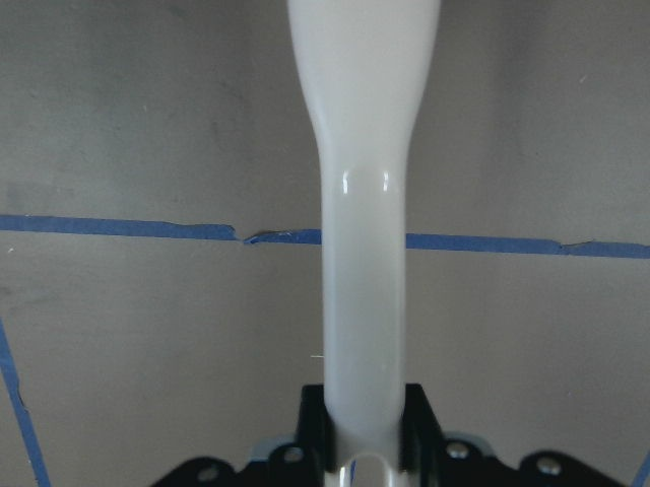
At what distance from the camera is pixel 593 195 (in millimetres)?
266

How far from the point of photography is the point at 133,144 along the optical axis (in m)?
0.25

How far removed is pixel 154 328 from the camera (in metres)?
0.30

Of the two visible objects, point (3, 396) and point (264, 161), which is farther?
point (3, 396)

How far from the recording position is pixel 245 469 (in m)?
0.11

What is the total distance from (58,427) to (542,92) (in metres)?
0.39

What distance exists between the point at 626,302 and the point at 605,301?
1.4 cm

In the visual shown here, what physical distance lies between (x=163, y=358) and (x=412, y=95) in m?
0.25

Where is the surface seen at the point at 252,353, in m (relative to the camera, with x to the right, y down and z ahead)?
(-0.053, 0.076, 0.314)

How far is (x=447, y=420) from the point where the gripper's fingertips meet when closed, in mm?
213

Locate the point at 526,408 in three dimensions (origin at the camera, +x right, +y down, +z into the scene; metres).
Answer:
(0.142, 0.123, 0.341)

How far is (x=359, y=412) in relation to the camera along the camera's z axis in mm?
142

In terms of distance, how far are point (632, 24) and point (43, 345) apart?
0.39 m

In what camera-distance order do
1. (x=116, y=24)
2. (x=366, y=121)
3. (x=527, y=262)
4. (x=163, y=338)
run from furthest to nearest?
1. (x=163, y=338)
2. (x=527, y=262)
3. (x=116, y=24)
4. (x=366, y=121)

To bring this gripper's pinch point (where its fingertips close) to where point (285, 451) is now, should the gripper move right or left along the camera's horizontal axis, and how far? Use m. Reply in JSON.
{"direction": "left", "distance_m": 0.022}

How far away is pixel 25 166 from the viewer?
251 mm

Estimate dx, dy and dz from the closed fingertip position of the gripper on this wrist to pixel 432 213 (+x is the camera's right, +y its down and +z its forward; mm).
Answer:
(47, -75, 110)

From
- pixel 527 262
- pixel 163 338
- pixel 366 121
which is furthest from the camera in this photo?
pixel 163 338

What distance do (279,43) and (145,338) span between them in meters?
0.20

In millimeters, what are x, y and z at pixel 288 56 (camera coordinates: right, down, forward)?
(-21, -90, 229)

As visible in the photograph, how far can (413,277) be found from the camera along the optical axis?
0.29m

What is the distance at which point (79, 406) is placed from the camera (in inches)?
13.07

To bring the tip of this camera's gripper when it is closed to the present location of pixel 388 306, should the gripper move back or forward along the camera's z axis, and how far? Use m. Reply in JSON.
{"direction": "back", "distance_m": 0.018}

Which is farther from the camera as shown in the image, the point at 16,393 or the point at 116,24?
the point at 16,393

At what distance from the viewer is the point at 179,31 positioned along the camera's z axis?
0.730 feet

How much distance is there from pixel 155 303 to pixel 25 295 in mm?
79

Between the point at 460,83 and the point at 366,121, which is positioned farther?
the point at 460,83
